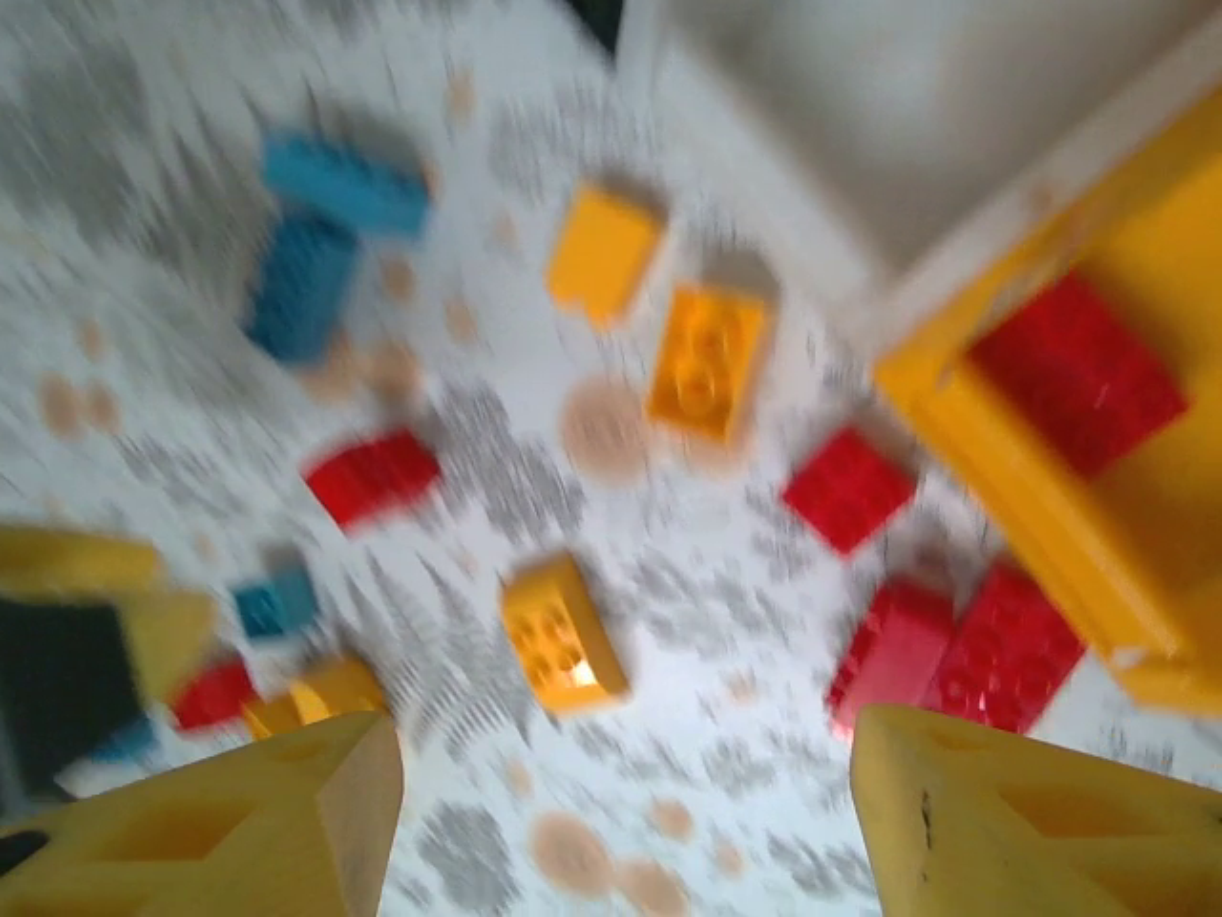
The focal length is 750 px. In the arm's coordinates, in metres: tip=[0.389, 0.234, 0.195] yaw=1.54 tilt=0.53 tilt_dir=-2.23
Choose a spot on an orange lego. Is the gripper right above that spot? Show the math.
Orange lego: pixel (569, 663)
Spot straight below the gripper: (835, 504)
Offset right in the picture ≈ -0.099 m
Offset up in the picture ≈ -0.070 m
Picture right, in the arm's axes = (cos(yaw), sin(yaw)) = (cos(1.54), sin(1.54)) = (0.031, 1.000)
Picture up, in the arm's axes = (-sin(yaw), cos(yaw)) = (-1.000, 0.031)
Move = offset right × picture right + offset up × picture up = -0.099 × (0.031, 1.000) + (-0.070) × (-1.000, 0.031) = (0.067, -0.101) m
Target = tip + move = (0.389, 0.234) + (0.067, -0.101) = (0.456, 0.133) m
Distance to move = √(0.067² + (-0.101)²) = 0.121 m
Lined up (within 0.02 m)? 0.121 ≥ 0.02, so no
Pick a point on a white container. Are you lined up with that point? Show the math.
White container: pixel (892, 142)
Spot straight below the gripper: (835, 504)
Offset right in the picture ≈ 0.013 m
Offset up in the picture ≈ 0.112 m
Picture right, in the arm's axes = (cos(yaw), sin(yaw)) = (cos(1.54), sin(1.54)) = (0.031, 1.000)
Picture up, in the arm's axes = (-sin(yaw), cos(yaw)) = (-1.000, 0.031)
Move = offset right × picture right + offset up × picture up = 0.013 × (0.031, 1.000) + 0.112 × (-1.000, 0.031) = (-0.112, 0.016) m
Target = tip + move = (0.389, 0.234) + (-0.112, 0.016) = (0.277, 0.250) m
Distance to move = √((-0.112)² + 0.016²) = 0.113 m
Lined up (within 0.02 m)? 0.113 ≥ 0.02, so no
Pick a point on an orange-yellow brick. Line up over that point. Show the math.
Orange-yellow brick: pixel (608, 239)
Spot straight below the gripper: (835, 504)
Offset right in the picture ≈ -0.080 m
Offset up in the picture ≈ 0.089 m
Picture right, in the arm's axes = (cos(yaw), sin(yaw)) = (cos(1.54), sin(1.54)) = (0.031, 1.000)
Picture up, in the arm's axes = (-sin(yaw), cos(yaw)) = (-1.000, 0.031)
Move = offset right × picture right + offset up × picture up = -0.080 × (0.031, 1.000) + 0.089 × (-1.000, 0.031) = (-0.091, -0.077) m
Target = tip + move = (0.389, 0.234) + (-0.091, -0.077) = (0.298, 0.157) m
Distance to move = √((-0.091)² + (-0.077)²) = 0.119 m
Lined up before moving (within 0.02 m)? 0.119 ≥ 0.02, so no
